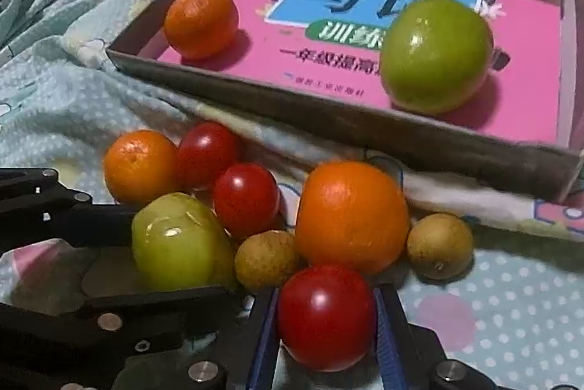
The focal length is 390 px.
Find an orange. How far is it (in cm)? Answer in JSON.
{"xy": [352, 210], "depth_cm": 12.1}
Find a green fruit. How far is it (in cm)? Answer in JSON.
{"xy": [437, 48], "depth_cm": 13.0}
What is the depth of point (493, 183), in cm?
12.7
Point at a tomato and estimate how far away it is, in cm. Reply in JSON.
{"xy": [324, 305], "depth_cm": 10.3}
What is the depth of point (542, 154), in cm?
10.6
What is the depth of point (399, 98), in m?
0.141
